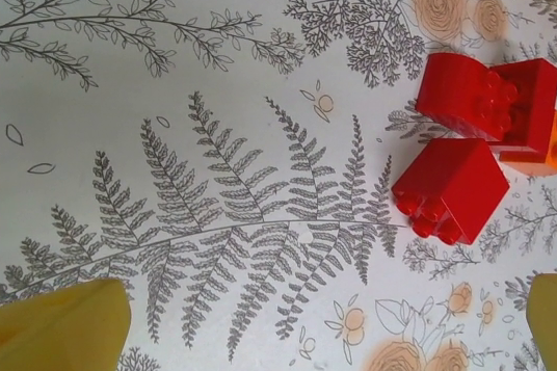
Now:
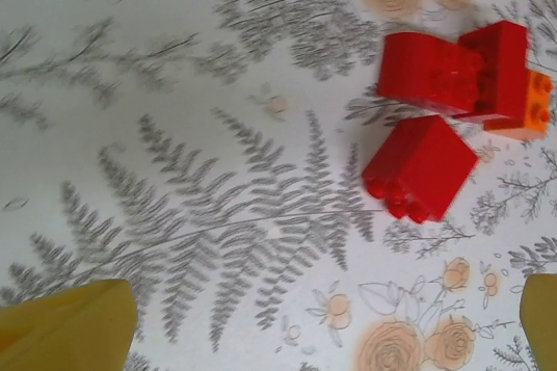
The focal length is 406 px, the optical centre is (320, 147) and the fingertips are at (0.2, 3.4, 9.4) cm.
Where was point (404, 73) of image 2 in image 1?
[449, 93]
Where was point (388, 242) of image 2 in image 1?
[406, 259]
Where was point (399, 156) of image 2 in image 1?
[439, 174]
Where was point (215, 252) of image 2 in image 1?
[245, 250]
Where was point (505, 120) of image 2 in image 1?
[530, 153]
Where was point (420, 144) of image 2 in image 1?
[463, 165]
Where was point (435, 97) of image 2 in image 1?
[474, 121]
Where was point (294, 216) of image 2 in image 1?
[326, 222]
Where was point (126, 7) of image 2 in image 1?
out of view
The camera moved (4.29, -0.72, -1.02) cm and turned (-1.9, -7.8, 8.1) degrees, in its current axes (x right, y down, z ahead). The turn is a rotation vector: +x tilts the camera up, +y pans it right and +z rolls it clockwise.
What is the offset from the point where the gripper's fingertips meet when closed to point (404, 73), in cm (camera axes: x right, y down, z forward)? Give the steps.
Same point in image 1: (449, 93)
Lens distortion: small
Corrected for the turn = (449, 93) rotated by (1.9, 7.8, -8.1) degrees = (503, 53)
Disparity in x = 503 - 404 = 99 px
Pixels from centre = 503 - 320 = 183 px
Depth = (focal length * move right - pixels from centre * move ahead) / disparity = (406 * 4.29 - 183 * (-1.02)) / 99 = (1741.74 - (-186.66)) / 99 = 1928.4 / 99 = 19.5 cm
Right of the camera = (x - centre x) * depth / focal length = (404 - 320) * 19.5 / 406 = 4.0 cm
Down from the camera = (y - centre y) * depth / focal length = (73 - 147) * 19.5 / 406 = -3.6 cm
Offset = (right, down, depth) - fingertips = (4.0, -3.6, 19.5) - (0.2, 3.4, 9.4) = (3.8, -7.0, 10.1) cm
Between the fingers? no
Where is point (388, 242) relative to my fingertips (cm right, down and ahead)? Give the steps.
Same point in image 1: (406, 259)
Lens distortion: small
Corrected for the turn = (406, 259) rotated by (1.9, 7.8, -8.1) degrees = (479, 231)
Disparity in x = 479 - 388 = 91 px
Pixels from centre = 479 - 320 = 159 px
Depth = (focal length * move right - pixels from centre * move ahead) / disparity = (406 * 4.29 - 159 * (-1.02)) / 91 = (1741.74 - (-162.18)) / 91 = 1903.92 / 91 = 20.9 cm
Right of the camera = (x - centre x) * depth / focal length = (388 - 320) * 20.9 / 406 = 3.5 cm
Down from the camera = (y - centre y) * depth / focal length = (242 - 147) * 20.9 / 406 = 4.9 cm
Offset = (right, down, depth) - fingertips = (3.5, 4.9, 20.9) - (0.2, 3.4, 9.4) = (3.3, 1.5, 11.5) cm
Between the fingers? no
